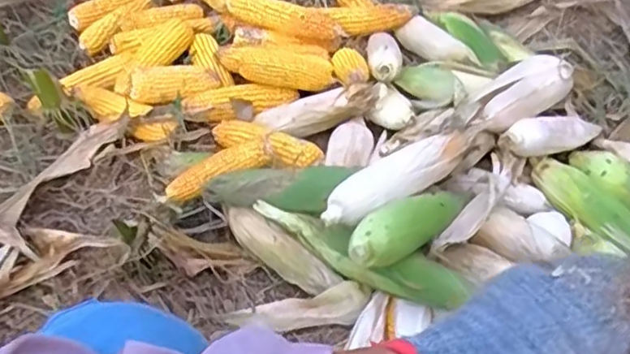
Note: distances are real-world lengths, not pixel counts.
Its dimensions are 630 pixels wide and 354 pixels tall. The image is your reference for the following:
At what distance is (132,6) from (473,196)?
84.1cm

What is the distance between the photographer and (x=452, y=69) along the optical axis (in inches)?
47.80

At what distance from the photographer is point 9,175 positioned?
1.097 m

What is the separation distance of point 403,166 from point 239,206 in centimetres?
24.9

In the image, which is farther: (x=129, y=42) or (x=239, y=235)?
(x=129, y=42)

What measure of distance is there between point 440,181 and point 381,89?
0.220 metres

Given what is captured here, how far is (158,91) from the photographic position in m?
1.101

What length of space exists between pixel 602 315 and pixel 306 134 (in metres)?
0.890

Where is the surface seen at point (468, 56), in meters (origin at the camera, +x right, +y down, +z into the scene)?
(0.295, -0.232, 1.235)

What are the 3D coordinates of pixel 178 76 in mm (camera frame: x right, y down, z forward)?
(-239, -176, 1123)

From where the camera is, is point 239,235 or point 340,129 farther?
point 340,129

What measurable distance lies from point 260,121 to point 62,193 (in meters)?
0.349

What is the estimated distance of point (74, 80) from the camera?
1192 millimetres

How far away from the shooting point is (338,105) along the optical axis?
1.092 m

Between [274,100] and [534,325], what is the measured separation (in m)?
0.945

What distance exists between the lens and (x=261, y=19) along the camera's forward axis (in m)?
1.286

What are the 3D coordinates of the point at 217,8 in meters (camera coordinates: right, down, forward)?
(-0.204, -0.354, 1.347)

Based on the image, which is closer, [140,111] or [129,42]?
[140,111]

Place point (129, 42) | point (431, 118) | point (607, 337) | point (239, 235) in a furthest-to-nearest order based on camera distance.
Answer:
point (129, 42) > point (431, 118) > point (239, 235) > point (607, 337)

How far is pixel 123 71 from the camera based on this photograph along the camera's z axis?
46.42 inches

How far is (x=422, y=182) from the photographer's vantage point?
0.891 metres

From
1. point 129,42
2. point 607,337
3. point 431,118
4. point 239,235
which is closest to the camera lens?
point 607,337

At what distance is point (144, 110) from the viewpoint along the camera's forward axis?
109.9cm
